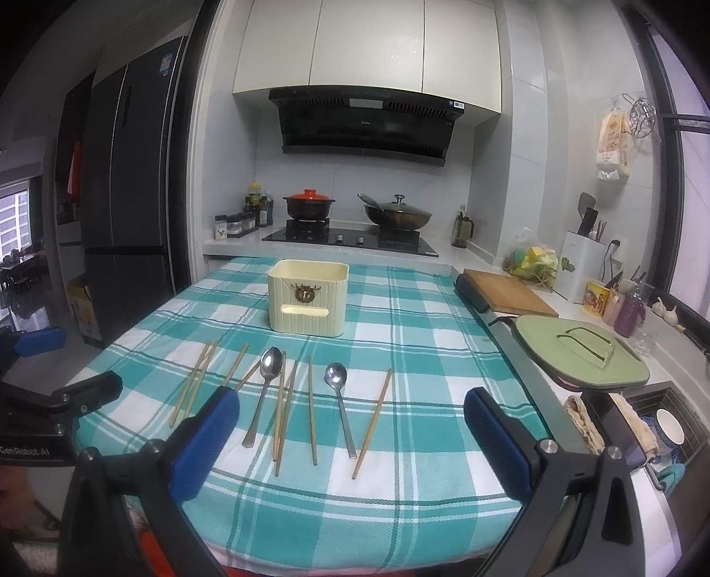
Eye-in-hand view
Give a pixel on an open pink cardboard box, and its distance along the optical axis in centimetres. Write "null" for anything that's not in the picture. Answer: null
